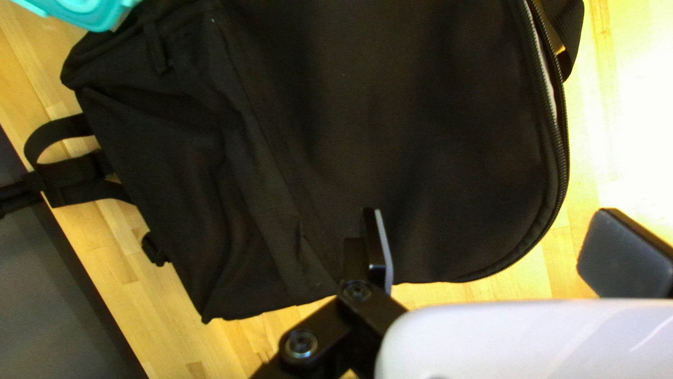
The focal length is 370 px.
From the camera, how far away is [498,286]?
393 mm

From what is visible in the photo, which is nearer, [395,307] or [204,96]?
[395,307]

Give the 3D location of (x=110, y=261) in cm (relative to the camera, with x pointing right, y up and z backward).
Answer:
(-29.3, -8.5, -48.5)

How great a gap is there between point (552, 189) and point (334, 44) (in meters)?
0.182

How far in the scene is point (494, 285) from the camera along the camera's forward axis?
0.394m

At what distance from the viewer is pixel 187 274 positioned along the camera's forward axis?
0.382 meters

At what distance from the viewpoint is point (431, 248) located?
0.965 feet

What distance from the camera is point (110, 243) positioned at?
1.558 ft

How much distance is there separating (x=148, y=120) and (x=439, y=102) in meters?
0.255

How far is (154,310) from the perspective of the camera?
1.636ft

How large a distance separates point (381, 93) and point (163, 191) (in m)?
0.228

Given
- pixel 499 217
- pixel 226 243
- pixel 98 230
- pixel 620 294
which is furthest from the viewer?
pixel 98 230

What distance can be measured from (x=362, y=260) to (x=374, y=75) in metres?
0.188

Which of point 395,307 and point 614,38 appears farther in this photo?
point 614,38

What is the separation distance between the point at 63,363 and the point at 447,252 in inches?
25.04

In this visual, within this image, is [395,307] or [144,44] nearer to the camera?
[395,307]

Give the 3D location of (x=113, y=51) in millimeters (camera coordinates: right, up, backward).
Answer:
(-199, 131, -332)

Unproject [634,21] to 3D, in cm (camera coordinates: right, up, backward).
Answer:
(24.4, 14.2, -29.8)

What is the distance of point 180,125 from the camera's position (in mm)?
331

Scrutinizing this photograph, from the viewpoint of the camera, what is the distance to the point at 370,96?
28.0 centimetres

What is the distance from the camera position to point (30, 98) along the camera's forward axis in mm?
429

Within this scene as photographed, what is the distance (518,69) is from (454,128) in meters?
0.054

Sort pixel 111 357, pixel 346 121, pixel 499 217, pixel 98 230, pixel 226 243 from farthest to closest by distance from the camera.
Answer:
pixel 111 357 > pixel 98 230 > pixel 226 243 > pixel 346 121 > pixel 499 217
